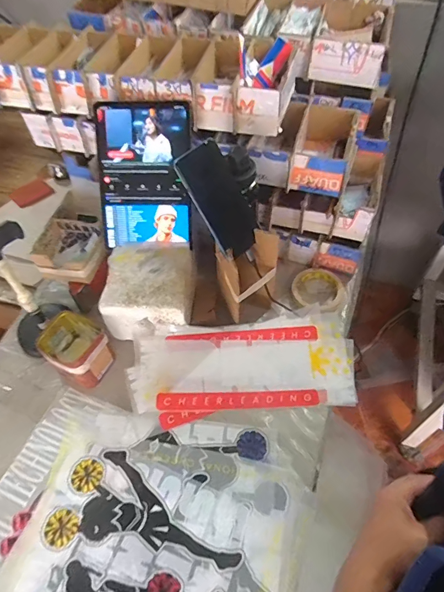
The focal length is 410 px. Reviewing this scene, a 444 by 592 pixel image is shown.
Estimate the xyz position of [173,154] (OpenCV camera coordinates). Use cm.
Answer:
(-8.3, -24.4, 70.6)

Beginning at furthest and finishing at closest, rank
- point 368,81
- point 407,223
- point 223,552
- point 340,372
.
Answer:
point 407,223 → point 368,81 → point 340,372 → point 223,552

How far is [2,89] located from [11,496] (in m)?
0.715

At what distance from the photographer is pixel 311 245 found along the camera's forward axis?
0.795 meters

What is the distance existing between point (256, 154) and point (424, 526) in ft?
1.865

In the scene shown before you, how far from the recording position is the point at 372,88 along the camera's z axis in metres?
0.778

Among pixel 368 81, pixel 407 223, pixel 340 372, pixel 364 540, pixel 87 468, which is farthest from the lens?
pixel 407 223

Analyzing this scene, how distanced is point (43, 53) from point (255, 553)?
3.174 ft

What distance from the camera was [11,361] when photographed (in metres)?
0.740

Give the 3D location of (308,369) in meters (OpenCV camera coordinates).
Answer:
(0.148, 0.126, 0.703)

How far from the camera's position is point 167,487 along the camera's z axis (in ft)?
2.004

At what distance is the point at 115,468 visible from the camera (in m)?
0.633

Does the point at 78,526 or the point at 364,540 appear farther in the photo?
the point at 78,526

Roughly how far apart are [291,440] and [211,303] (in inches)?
11.02

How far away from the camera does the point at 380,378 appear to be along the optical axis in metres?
1.514

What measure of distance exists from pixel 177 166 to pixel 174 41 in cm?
37.6

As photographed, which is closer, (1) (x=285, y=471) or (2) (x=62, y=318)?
(1) (x=285, y=471)

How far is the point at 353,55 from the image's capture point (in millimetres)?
747

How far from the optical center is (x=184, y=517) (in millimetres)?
584

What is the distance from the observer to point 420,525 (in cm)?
42.3

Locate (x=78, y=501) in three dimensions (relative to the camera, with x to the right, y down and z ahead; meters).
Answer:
(-0.212, 0.305, 0.607)

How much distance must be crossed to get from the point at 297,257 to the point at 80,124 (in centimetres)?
49.2
